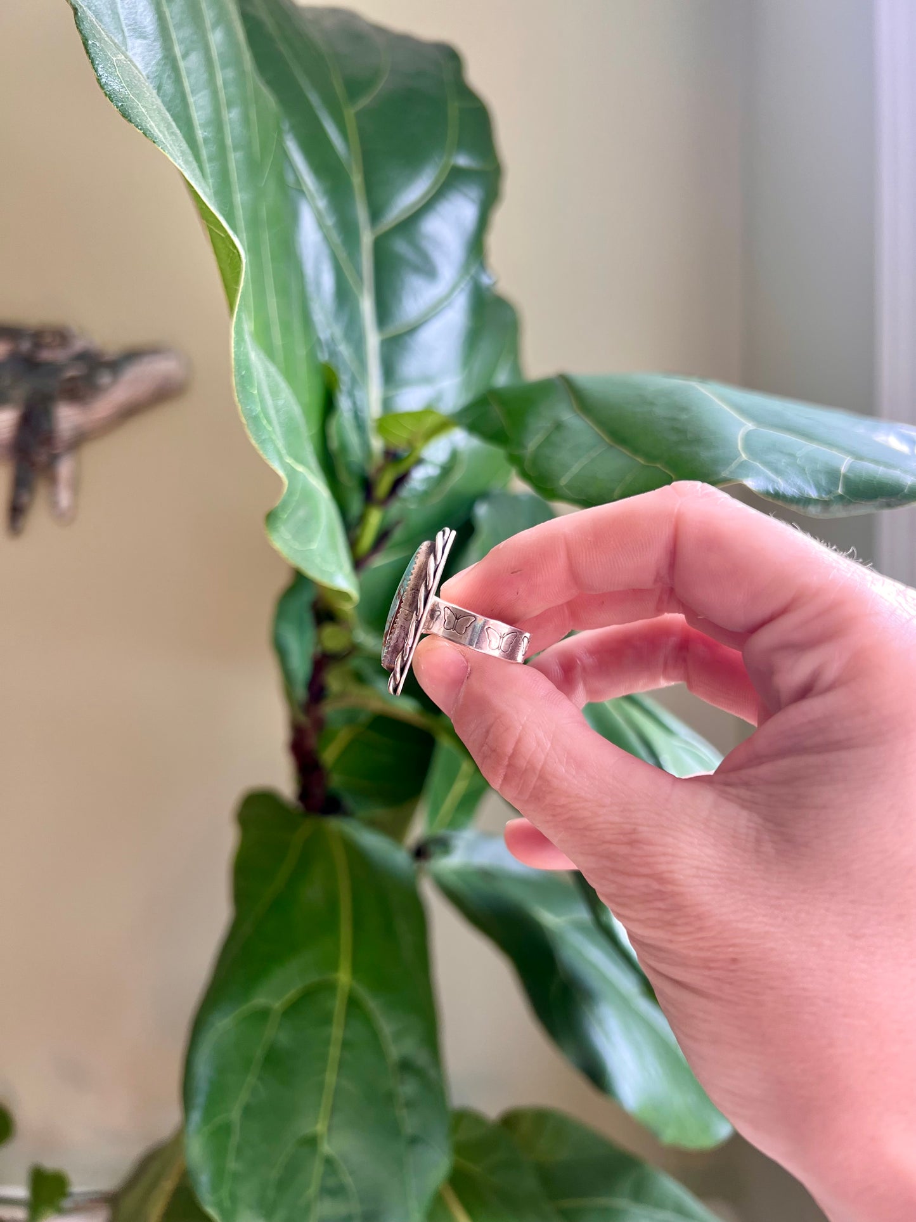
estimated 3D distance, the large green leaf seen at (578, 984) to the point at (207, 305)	24.4cm
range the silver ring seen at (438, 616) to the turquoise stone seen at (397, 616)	0.8cm
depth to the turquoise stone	19.0cm
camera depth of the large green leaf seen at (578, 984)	29.8cm
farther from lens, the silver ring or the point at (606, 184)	the point at (606, 184)
